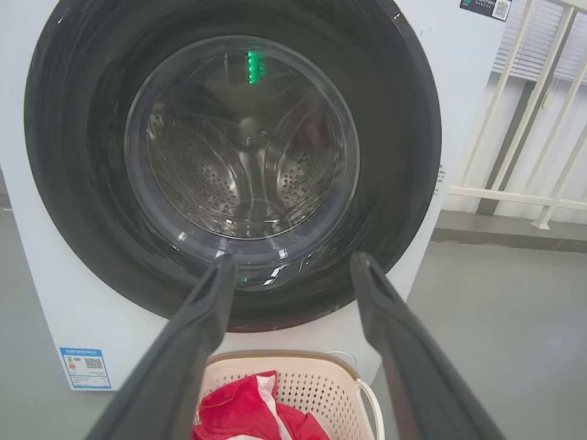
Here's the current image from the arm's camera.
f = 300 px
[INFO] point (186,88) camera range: 0.38 m
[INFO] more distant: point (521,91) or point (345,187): point (521,91)
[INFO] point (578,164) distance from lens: 1.44 m
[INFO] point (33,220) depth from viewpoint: 0.40 m
